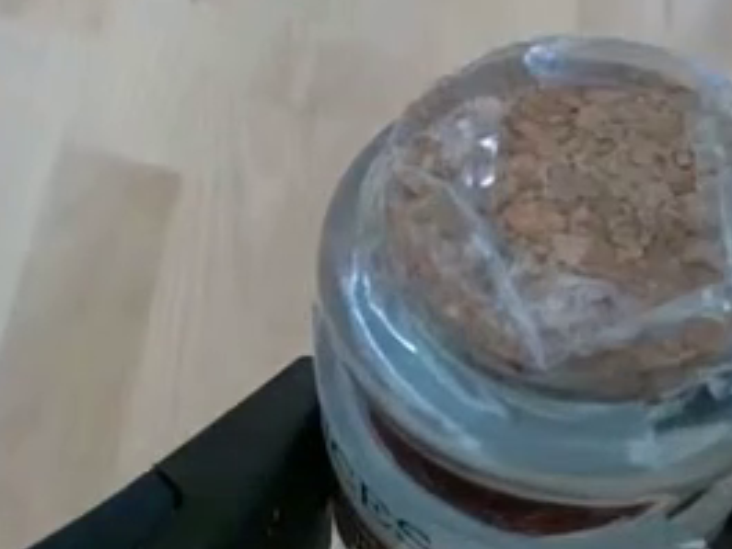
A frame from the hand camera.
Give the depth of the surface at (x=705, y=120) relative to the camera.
63 millimetres from the camera.
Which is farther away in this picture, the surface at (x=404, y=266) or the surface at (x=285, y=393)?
I'd go with the surface at (x=285, y=393).
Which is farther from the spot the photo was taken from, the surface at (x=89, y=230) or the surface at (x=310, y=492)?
That would be the surface at (x=89, y=230).
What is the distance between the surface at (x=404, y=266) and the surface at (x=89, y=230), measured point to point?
approx 313 millimetres
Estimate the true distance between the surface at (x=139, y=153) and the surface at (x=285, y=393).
Somewhere around 294 millimetres.
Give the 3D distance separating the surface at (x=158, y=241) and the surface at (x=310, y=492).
About 283 millimetres.
